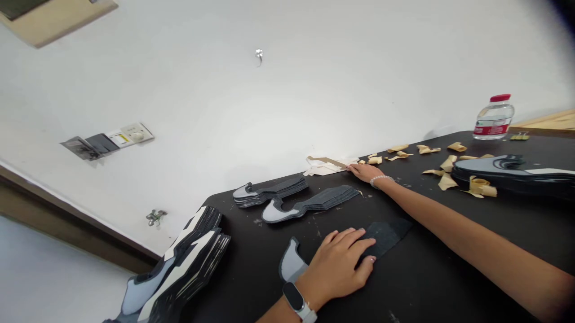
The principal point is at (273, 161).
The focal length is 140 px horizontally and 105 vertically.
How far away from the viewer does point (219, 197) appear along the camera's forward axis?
2.309ft

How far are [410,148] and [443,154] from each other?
102mm

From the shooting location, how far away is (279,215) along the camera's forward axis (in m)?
0.419

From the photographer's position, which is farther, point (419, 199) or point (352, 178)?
point (352, 178)

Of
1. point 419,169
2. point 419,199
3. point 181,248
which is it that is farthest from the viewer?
point 419,169

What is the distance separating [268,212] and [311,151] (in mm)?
380

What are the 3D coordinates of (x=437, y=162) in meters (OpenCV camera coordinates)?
(0.549, 0.005, 0.480)

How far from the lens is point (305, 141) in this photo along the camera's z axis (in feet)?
2.064

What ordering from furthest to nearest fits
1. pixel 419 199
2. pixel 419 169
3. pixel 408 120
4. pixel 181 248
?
1. pixel 408 120
2. pixel 419 169
3. pixel 181 248
4. pixel 419 199

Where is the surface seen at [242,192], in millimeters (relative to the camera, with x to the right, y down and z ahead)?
(-127, 167, 583)

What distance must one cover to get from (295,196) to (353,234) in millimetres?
243

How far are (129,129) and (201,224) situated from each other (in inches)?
22.35

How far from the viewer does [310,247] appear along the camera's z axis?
0.320m

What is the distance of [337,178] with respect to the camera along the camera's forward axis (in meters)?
0.558

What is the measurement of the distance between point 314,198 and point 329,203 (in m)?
0.045

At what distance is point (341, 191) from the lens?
44.2 centimetres

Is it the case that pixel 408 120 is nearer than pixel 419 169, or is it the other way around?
pixel 419 169

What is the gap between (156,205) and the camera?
87.9 cm

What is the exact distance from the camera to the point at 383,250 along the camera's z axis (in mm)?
273

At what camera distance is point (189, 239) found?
39.1 centimetres

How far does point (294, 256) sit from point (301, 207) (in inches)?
5.99

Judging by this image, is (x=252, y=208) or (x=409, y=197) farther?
(x=252, y=208)

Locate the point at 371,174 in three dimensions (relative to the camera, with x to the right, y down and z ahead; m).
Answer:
(0.313, 0.056, 0.458)
